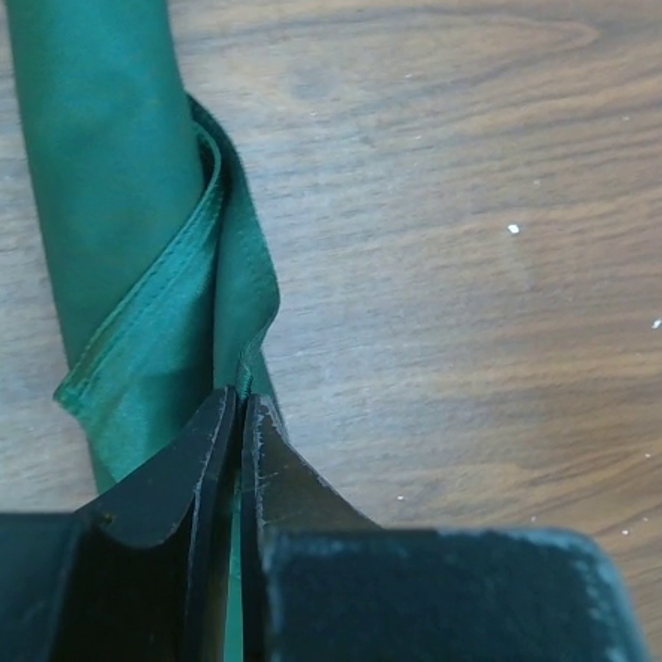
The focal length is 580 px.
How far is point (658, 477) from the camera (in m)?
0.264
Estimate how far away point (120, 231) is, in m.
0.178
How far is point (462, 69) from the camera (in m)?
0.208
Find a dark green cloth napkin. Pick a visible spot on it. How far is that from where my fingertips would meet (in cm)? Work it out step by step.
Where the fingertips would meet: at (241, 405), depth ≈ 14.8 cm
Dark green cloth napkin: at (155, 248), depth ≈ 18.0 cm
Forward = object depth - fingertip depth = 18.0 - 14.8 = 3.2 cm
Right of the fingertips ≈ -2.8 cm
Down from the fingertips ≈ -4.3 cm
Distance = √(forward² + right² + down²) = √(3.2² + (-2.8)² + (-4.3)²) = 6.0 cm
